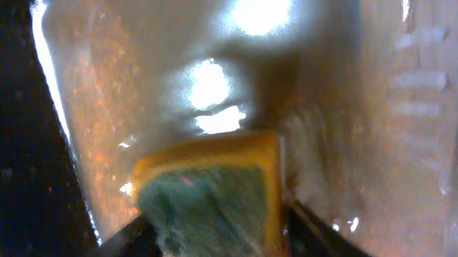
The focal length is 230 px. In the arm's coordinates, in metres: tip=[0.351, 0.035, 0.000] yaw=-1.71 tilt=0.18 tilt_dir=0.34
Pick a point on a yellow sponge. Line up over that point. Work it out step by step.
Yellow sponge: pixel (214, 186)
Where the gripper would land: (226, 212)
Gap right in the picture ~ -0.003 m
Gap up in the picture ~ 0.022 m
Picture right, in the arm's axes = (cos(yaw), sin(yaw)) = (cos(-1.71), sin(-1.71)) = (-0.139, -0.990)
Picture up, in the arm's axes = (-sin(yaw), cos(yaw)) = (0.990, -0.139)
Move = gap right * picture right + gap up * picture up = -0.003 * (-0.139, -0.990) + 0.022 * (0.990, -0.139) = (0.022, 0.000) m
Target = tip + move = (0.351, 0.035) + (0.022, 0.000) = (0.373, 0.035) m
Distance to move = sqrt(0.022**2 + 0.000**2) = 0.022 m
Lined up already (within 0.02 m)? 0.022 >= 0.02, so no
